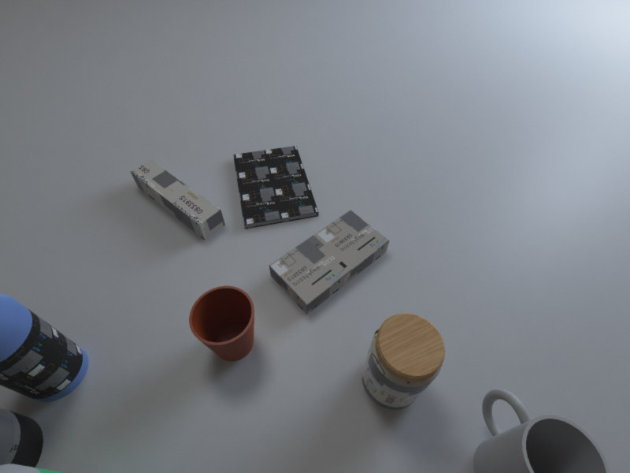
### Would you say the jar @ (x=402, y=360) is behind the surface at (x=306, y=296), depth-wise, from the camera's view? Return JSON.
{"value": false}

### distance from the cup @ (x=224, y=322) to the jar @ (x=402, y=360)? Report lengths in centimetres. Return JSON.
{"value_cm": 24.1}

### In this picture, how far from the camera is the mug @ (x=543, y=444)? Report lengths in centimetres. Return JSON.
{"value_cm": 35.4}

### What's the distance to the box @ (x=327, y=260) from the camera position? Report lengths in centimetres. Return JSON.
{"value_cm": 51.4}

